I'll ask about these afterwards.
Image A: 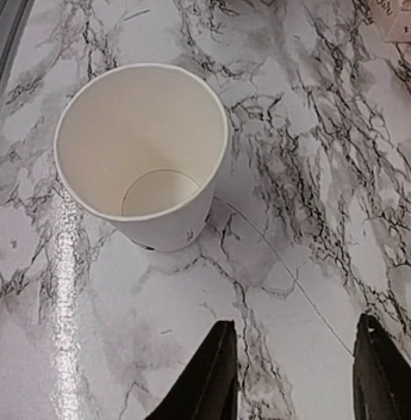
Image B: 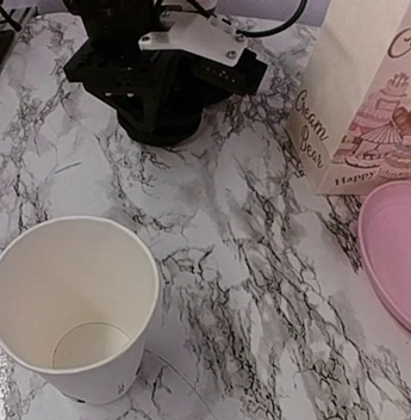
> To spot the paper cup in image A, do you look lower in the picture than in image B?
No
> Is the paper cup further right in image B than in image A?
No
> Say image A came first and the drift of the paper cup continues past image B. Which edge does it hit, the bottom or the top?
The bottom
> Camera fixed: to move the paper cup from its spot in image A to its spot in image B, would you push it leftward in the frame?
Yes
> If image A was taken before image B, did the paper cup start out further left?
No
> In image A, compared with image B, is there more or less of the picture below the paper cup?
More
